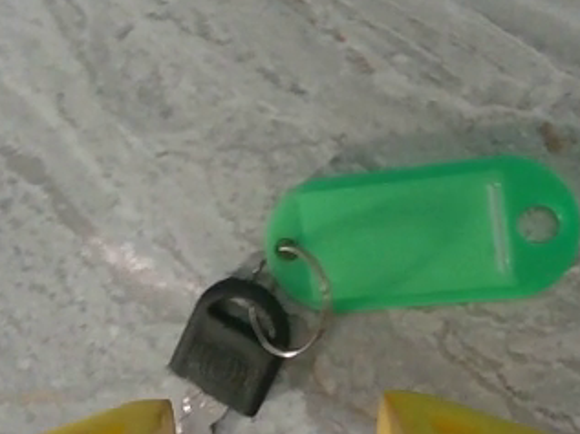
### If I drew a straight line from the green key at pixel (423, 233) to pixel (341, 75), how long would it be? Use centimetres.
2.8 centimeters

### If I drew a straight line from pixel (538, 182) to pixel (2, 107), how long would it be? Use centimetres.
9.5 centimeters

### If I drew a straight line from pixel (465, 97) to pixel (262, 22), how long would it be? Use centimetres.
3.5 centimeters

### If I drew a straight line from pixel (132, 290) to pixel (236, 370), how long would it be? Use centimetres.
2.4 centimeters

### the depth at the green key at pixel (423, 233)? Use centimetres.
11.2 centimeters

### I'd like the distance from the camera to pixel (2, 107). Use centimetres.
13.0 centimeters

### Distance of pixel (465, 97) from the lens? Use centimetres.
10.9 centimeters

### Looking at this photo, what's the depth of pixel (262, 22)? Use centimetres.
11.5 centimeters

